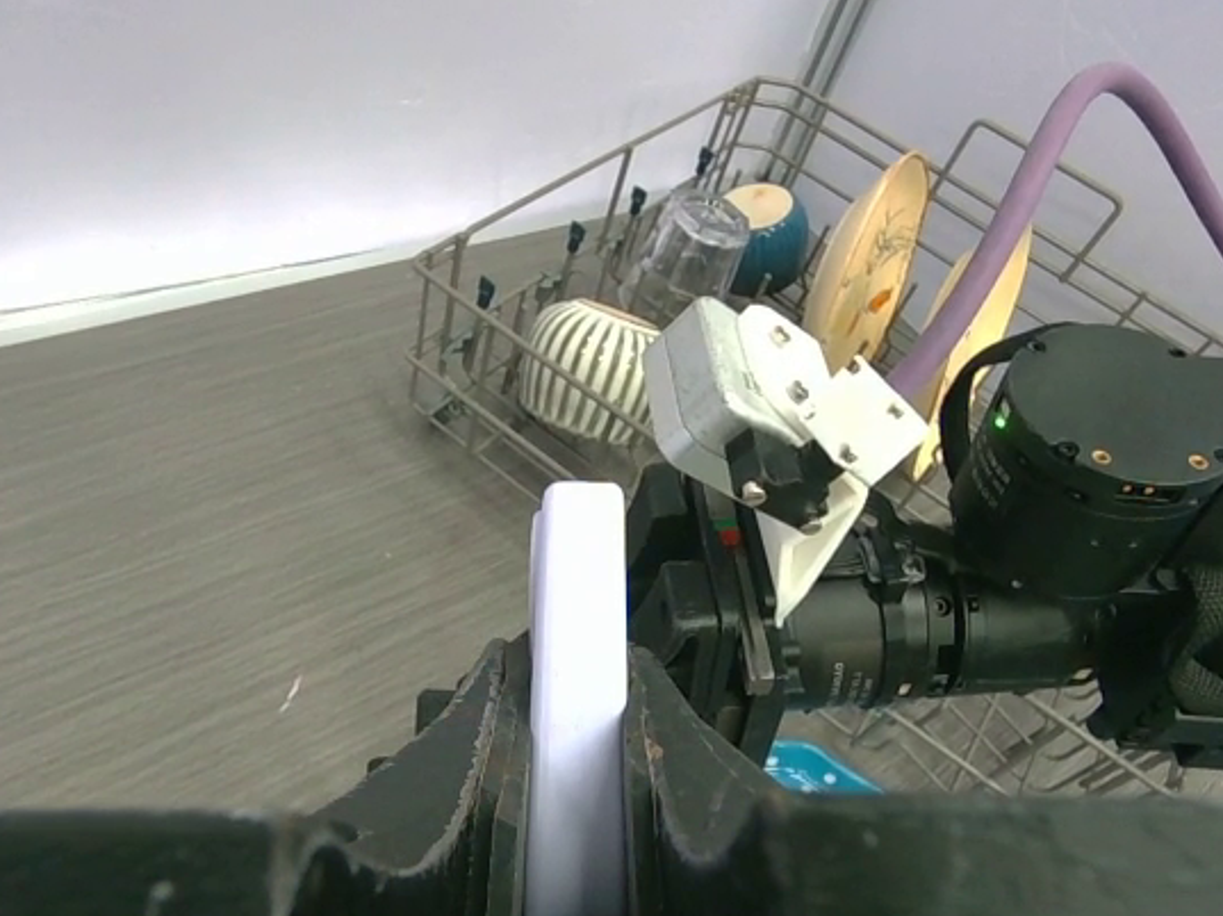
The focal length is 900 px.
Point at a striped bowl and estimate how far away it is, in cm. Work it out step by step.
Position in the image: (586, 340)
Edges: (574, 433), (607, 305)
Span in the image = sqrt((607 - 574)**2 + (433 - 305)**2) = 132 px
Physical span ~ 8.2 cm
Distance = focal length * physical span / span in the image = 900 * 8.2 / 132 = 55.9 cm
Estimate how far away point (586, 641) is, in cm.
11.3
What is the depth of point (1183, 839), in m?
0.034
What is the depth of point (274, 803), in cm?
47.9
